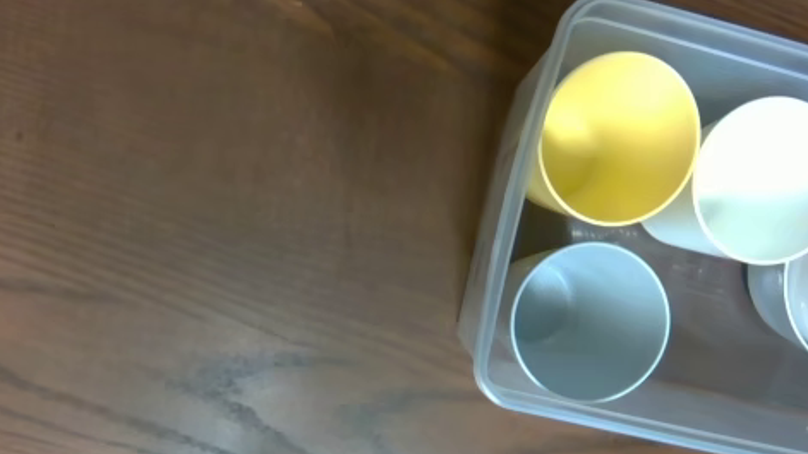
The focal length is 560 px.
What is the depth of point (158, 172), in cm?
31.8
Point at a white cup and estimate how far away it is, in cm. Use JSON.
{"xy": [584, 316], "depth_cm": 32.5}
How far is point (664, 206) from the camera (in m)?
0.251
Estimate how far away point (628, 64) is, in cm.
24.7
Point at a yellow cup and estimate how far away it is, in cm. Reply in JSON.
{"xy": [618, 148], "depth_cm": 30.2}
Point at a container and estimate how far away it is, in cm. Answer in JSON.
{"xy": [740, 398], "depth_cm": 36.4}
